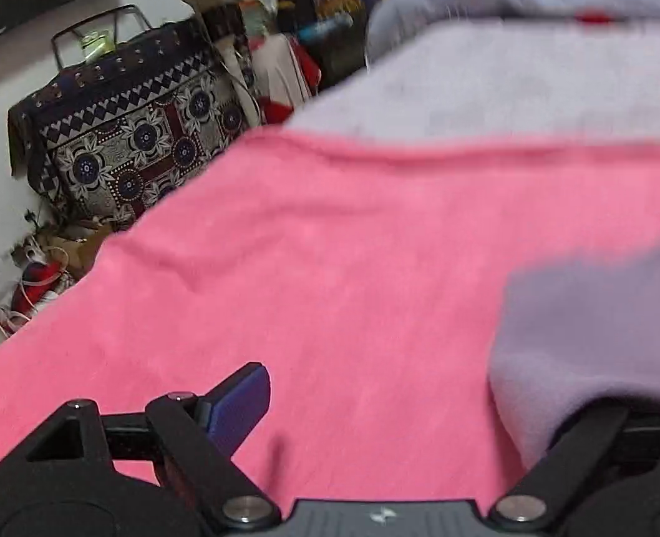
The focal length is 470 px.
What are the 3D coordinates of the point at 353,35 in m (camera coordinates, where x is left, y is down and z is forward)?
(-0.070, -0.894, 1.637)

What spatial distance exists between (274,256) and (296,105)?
1.354 meters

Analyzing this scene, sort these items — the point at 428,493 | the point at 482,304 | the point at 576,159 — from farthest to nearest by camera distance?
1. the point at 576,159
2. the point at 482,304
3. the point at 428,493

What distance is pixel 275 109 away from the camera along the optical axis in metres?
1.487

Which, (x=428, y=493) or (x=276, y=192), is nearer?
(x=428, y=493)

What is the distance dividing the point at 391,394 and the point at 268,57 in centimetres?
147.9

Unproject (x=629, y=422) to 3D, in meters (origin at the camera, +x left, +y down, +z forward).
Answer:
(-0.063, 0.034, 0.082)

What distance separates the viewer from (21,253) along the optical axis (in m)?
1.096

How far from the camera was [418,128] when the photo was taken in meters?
0.404

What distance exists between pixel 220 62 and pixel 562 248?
1.309m

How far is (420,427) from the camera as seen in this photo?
16.6 cm

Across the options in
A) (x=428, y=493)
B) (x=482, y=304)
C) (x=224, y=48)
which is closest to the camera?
(x=428, y=493)

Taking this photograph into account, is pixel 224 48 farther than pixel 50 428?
Yes

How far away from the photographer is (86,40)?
3.421 ft

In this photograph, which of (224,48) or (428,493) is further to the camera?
(224,48)

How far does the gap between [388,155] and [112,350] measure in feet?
0.793

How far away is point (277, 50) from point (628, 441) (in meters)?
1.588

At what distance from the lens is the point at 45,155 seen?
0.970 meters

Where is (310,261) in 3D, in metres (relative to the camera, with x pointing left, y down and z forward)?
(0.011, -0.004, 0.271)

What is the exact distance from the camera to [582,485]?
0.064 meters

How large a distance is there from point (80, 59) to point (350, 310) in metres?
1.344

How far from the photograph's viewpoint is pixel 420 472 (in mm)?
151

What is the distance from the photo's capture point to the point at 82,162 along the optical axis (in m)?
1.041
